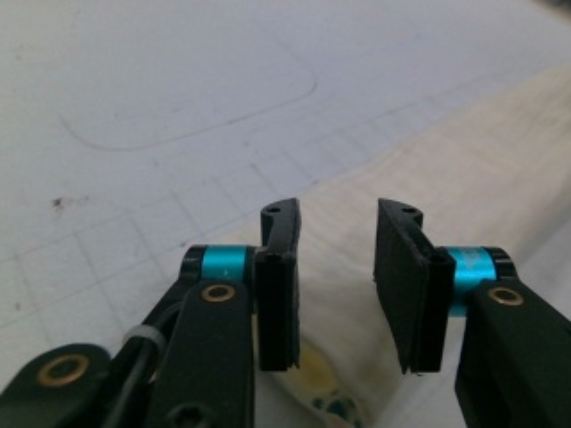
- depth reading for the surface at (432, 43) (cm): 30.9
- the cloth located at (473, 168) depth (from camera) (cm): 20.6
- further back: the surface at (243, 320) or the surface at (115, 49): surface at (115, 49)
